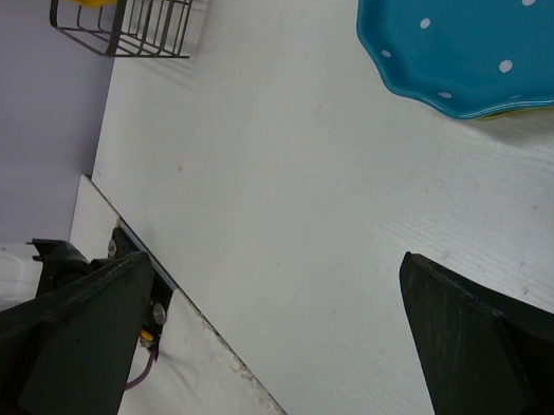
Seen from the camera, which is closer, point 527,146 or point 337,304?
point 527,146

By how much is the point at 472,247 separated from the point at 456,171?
52mm

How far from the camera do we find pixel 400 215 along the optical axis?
314mm

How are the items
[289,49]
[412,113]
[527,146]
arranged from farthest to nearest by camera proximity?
[289,49] > [412,113] > [527,146]

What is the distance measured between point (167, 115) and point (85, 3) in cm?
19.5

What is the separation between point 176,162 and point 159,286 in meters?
0.172

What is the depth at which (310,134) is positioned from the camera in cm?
38.0

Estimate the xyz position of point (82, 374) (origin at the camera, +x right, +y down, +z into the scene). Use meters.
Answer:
(-0.046, 0.040, 0.099)

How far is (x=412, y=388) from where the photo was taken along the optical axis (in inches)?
12.01

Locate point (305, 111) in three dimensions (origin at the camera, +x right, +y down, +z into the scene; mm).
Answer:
(26, -89, 384)

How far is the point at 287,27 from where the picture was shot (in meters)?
0.401

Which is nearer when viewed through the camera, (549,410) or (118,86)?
(549,410)

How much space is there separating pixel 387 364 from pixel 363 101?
0.208m

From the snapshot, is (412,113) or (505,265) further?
(412,113)

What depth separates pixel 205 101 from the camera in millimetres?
500

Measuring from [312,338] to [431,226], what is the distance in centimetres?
15.3

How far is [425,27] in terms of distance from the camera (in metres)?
0.267

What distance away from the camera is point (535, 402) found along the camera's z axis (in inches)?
2.78

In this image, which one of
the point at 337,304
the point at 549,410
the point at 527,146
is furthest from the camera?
the point at 337,304

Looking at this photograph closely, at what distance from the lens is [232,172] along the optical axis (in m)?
0.462

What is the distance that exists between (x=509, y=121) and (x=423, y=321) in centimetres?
19.0

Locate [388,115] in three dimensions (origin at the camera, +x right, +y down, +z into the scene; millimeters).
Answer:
(86, -71, 321)

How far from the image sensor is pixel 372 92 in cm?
33.2
